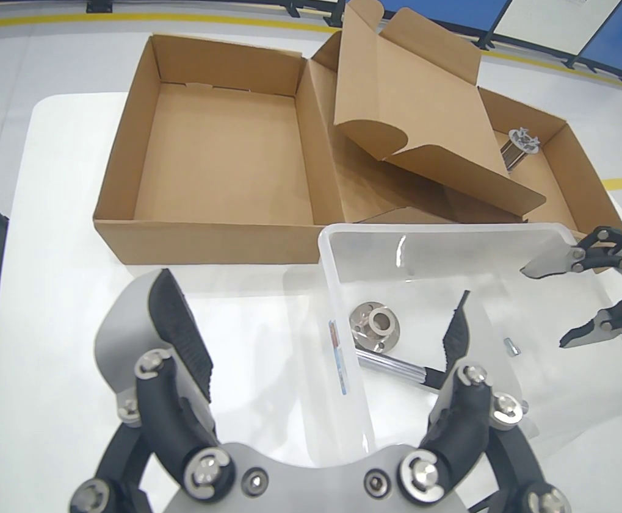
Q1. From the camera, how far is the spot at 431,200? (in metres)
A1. It's about 0.371 metres away.

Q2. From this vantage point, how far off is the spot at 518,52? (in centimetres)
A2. The depth is 252.8 centimetres.

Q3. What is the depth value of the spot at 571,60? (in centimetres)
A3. Roughly 269.5 centimetres.

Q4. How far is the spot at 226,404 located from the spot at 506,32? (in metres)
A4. Roughly 3.219 metres in a straight line.

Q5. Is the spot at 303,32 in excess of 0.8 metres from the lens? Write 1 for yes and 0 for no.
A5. 1

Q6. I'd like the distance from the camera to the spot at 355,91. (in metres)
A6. Approximately 0.344 metres.

